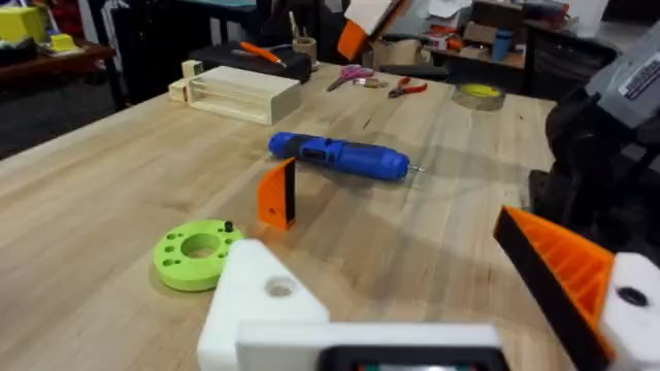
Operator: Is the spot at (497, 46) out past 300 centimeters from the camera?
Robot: No
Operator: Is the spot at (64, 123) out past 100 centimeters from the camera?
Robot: Yes
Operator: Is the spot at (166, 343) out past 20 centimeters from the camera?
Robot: Yes
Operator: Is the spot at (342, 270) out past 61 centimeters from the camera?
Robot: No
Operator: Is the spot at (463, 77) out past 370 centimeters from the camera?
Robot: No
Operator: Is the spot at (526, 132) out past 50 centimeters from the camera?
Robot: Yes
